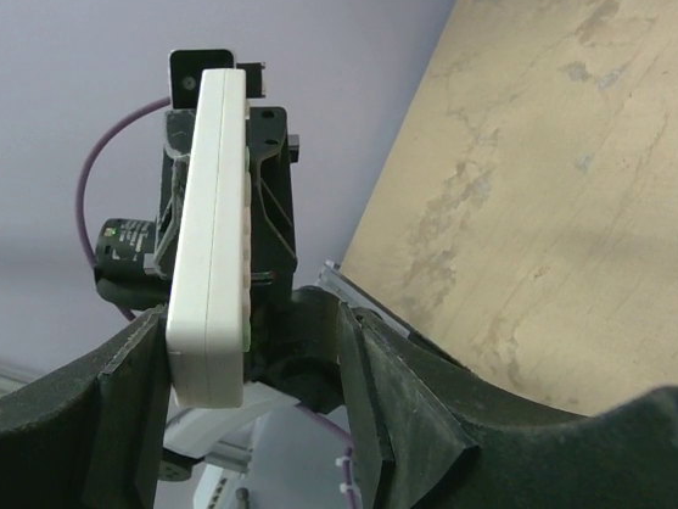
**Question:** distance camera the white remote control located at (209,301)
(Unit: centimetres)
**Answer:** 13.3 cm.

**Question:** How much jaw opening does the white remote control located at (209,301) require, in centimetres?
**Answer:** 2.0 cm.

